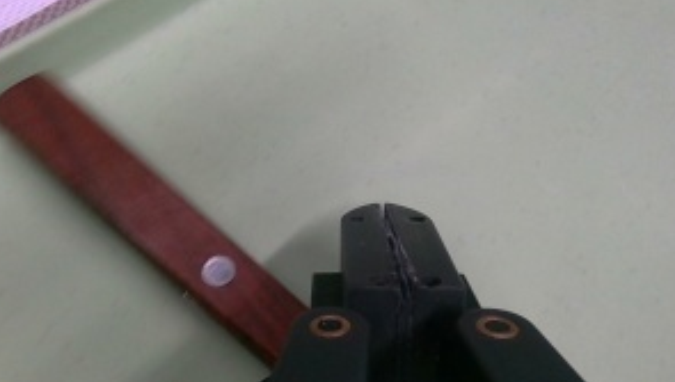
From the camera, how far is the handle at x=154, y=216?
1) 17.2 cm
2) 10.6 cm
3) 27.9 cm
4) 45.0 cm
2)
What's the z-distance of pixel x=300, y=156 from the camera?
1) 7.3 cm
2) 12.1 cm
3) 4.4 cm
2)
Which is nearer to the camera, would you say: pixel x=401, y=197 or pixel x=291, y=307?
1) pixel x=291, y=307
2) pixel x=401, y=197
1)
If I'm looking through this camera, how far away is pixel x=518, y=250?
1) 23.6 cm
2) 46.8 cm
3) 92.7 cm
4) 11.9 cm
4)
